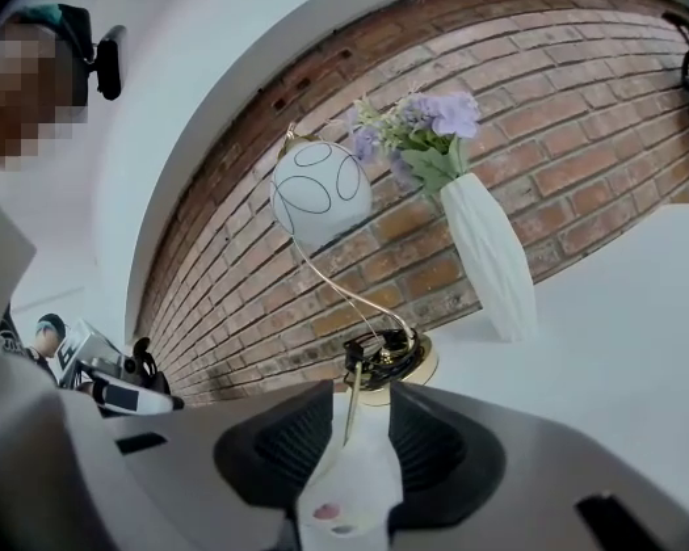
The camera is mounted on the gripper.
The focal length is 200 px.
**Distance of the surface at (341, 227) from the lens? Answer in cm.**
around 23.5 centimetres

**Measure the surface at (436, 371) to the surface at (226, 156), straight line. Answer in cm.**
around 72.2 centimetres

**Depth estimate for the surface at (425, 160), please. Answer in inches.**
around 7.5 inches

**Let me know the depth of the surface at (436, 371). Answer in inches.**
around 9.5 inches

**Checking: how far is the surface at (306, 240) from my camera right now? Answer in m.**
around 0.247 metres

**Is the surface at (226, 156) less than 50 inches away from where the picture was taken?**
yes

